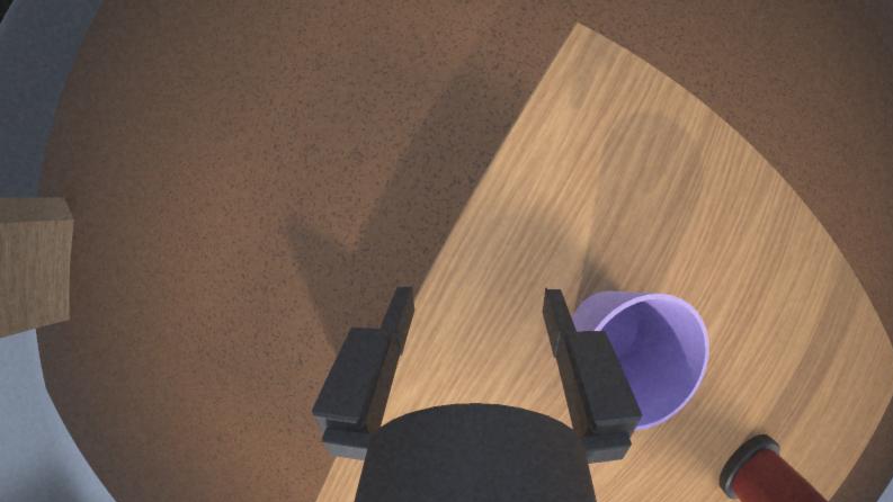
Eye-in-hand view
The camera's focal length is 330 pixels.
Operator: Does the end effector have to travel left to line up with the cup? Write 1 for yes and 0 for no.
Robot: 0
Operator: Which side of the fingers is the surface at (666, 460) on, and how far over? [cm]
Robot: 19.9 to the right
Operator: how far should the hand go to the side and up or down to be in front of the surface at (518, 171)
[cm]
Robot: 3.1 to the right; 4.3 up
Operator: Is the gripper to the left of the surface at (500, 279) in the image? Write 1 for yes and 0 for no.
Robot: 1
